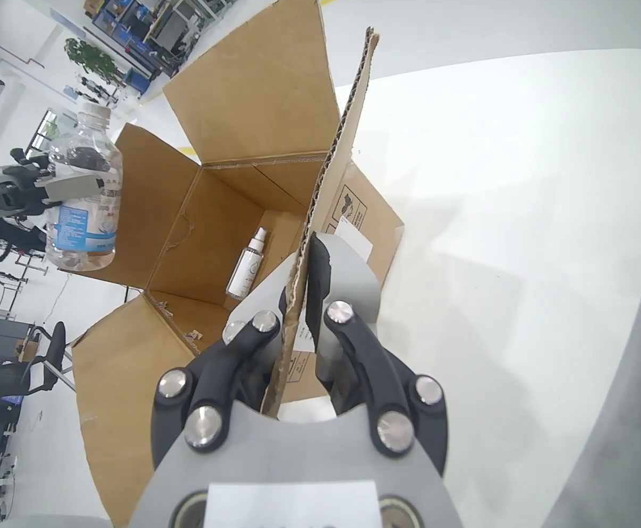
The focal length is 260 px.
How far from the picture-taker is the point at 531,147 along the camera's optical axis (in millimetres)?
282

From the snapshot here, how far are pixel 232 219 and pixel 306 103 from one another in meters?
0.27

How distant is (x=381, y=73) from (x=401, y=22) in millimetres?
473

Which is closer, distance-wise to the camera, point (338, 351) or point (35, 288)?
point (338, 351)

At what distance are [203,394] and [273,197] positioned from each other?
361mm

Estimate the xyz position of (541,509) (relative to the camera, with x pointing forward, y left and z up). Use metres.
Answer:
(0.197, -0.184, -0.203)

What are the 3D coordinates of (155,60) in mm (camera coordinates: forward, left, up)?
(3805, 2768, 3413)

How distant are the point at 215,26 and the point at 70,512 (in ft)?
19.23

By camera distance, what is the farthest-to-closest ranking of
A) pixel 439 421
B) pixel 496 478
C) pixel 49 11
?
pixel 49 11 > pixel 496 478 > pixel 439 421

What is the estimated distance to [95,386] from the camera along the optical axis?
260 millimetres

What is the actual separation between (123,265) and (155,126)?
168.88 inches

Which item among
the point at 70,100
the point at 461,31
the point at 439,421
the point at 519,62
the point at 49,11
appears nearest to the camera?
the point at 439,421

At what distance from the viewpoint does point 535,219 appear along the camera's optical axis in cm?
26.4

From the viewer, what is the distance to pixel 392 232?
0.935ft

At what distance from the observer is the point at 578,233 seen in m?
0.24

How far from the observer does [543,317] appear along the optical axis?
0.787 ft

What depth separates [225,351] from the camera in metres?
0.08

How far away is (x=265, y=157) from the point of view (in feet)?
0.93

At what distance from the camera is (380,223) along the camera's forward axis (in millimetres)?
255

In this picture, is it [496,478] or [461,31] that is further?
[461,31]

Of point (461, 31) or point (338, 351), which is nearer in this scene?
point (338, 351)

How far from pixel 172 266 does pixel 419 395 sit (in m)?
0.39

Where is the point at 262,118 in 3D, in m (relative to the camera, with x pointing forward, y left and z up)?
(0.241, 0.059, 0.144)
